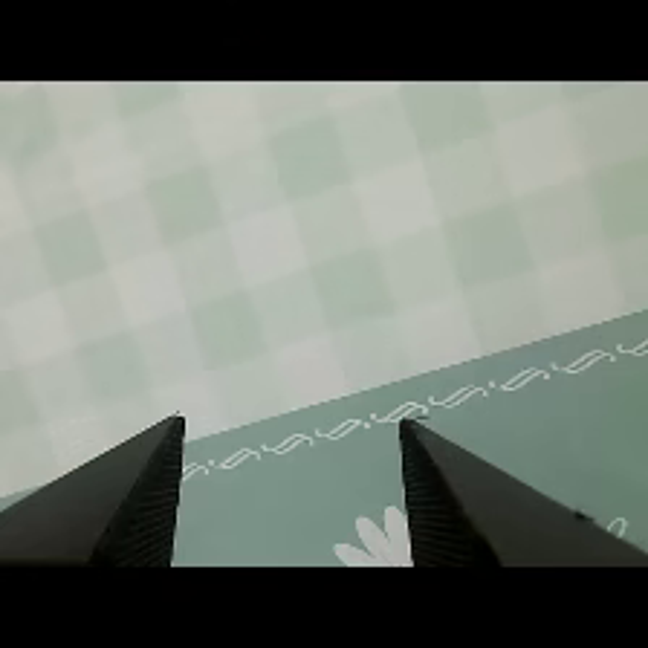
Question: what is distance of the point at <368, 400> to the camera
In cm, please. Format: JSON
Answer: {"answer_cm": 41.2}

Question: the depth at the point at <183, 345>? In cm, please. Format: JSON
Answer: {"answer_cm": 42.9}

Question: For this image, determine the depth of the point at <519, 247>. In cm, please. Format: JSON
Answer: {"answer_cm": 38.4}

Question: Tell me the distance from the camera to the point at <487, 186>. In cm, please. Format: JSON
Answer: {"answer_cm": 38.2}

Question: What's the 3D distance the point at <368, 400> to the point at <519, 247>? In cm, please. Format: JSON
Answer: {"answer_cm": 12.2}

